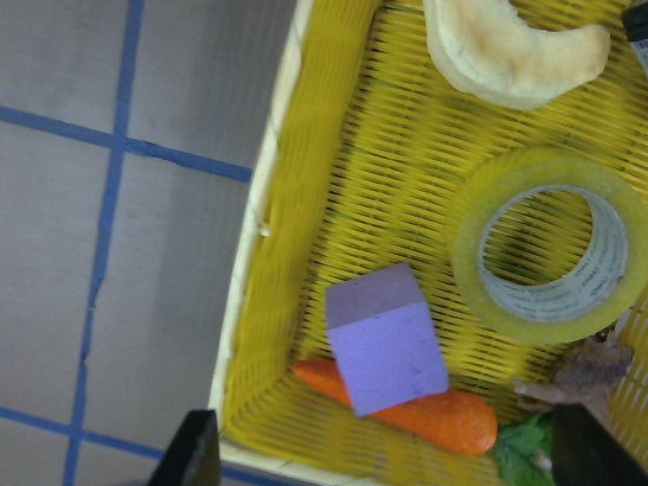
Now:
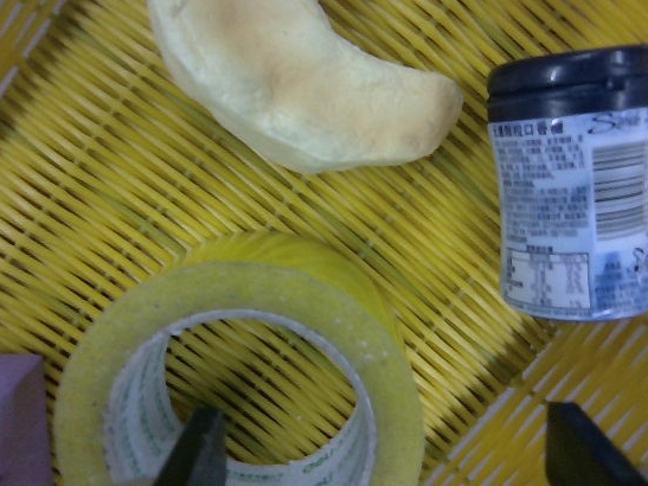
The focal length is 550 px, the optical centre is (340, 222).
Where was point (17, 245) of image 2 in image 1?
[373, 208]
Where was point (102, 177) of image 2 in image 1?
[408, 154]
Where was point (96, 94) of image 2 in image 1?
[393, 109]
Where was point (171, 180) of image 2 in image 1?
[446, 142]
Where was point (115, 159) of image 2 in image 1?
[413, 142]
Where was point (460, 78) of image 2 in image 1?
[599, 20]
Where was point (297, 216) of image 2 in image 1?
[524, 135]
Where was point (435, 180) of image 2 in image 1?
[600, 84]
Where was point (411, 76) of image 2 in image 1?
[579, 34]
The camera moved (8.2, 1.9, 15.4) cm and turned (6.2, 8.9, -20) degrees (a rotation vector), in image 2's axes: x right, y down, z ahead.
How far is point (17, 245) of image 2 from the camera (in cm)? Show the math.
Match in image 1: (373, 208)
Lens distortion: small
Corrected for the turn = (373, 208) rotated by (-6.2, -8.9, 20) degrees = (281, 264)
Disparity in x = 281 - 17 = 264 px
Pixels from centre = 281 - 340 = -59 px
Depth = (focal length * move right - pixels from centre * move ahead) / disparity = (550 * 8.2 - (-59) * 15.4) / 264 = (4510 - (-908.6)) / 264 = 5418.6 / 264 = 20.5 cm
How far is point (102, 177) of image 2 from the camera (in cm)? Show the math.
Match in image 1: (408, 154)
Lens distortion: small
Corrected for the turn = (408, 154) rotated by (-6.2, -8.9, 20) degrees = (332, 225)
Disparity in x = 332 - 102 = 230 px
Pixels from centre = 332 - 340 = -8 px
Depth = (focal length * move right - pixels from centre * move ahead) / disparity = (550 * 8.2 - (-8) * 15.4) / 230 = (4510 - (-123.2)) / 230 = 4633.2 / 230 = 20.1 cm
